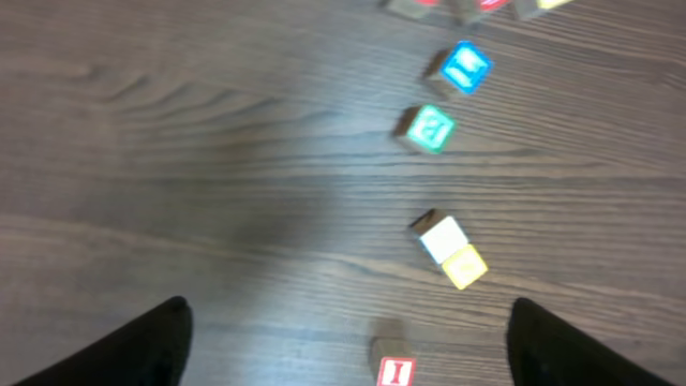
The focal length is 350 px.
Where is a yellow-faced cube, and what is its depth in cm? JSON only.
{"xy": [465, 267], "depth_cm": 28.6}
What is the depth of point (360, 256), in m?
0.305
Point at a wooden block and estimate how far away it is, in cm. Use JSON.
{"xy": [424, 130], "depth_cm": 26.5}
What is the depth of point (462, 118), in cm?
30.0
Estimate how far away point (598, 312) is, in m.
0.350
